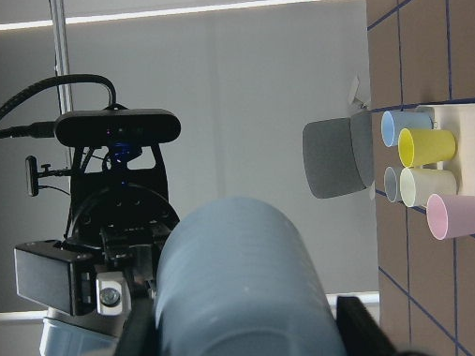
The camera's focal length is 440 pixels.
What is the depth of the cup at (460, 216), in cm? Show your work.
True size ≈ 6.3 cm
Opposite edges: (460, 196), (460, 235)
Size in the image = 235 - 196 = 39 px
Distance from the camera = focal length · true size / size in the image = 440 · 6.3 / 39 = 71.1 cm
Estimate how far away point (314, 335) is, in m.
0.121
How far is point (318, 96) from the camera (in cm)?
245.3
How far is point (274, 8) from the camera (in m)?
2.430
